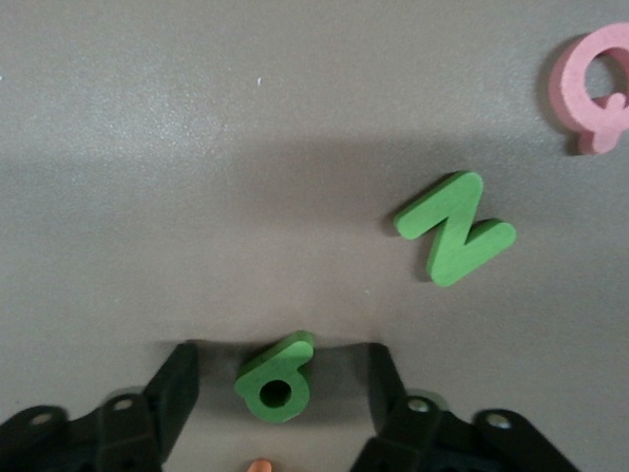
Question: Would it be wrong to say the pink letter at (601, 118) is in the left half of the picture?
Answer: Yes

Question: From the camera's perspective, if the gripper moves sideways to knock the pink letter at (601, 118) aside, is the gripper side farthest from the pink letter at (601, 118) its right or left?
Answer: Left

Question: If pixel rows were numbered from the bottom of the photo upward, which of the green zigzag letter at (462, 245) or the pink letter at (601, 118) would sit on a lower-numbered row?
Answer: The green zigzag letter

